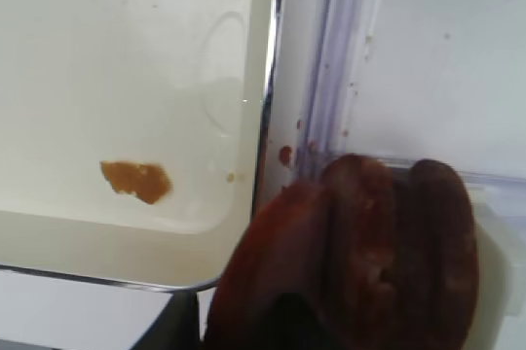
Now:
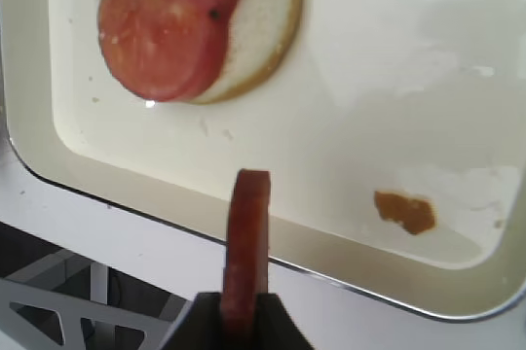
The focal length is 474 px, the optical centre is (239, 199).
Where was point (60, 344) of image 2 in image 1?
out of view
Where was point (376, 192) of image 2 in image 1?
[102, 164]
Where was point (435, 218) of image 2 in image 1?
[168, 181]
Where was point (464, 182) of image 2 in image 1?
[186, 137]
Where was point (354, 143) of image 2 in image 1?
[61, 108]
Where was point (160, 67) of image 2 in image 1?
out of view
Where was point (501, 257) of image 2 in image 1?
[239, 212]
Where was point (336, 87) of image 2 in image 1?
[21, 41]
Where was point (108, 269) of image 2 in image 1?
out of view
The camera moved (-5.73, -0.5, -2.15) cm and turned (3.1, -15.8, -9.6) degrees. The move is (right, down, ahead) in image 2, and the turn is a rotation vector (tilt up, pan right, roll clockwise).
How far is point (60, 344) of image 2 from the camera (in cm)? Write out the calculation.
Same point in image 1: out of view, so can't triangulate
Depth by eye: about 43.6 cm
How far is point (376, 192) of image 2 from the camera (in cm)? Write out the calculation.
Same point in image 1: (102, 164)
Lens distortion: small
With the camera's turn undone = (102, 164) rotated by (-3.1, 15.8, 9.6) degrees = (241, 180)
Shift in x = 241 - 376 = -135 px
Pixels from centre = 241 - 239 = 2 px
Depth = (focal length * move right - pixels from centre * move ahead) / shift = (474 * (-5.73) - 2 * (-2.15)) / (-135) = (-2716.02 - (-4.3)) / (-135) = -2711.72 / (-135) = 20.1 cm
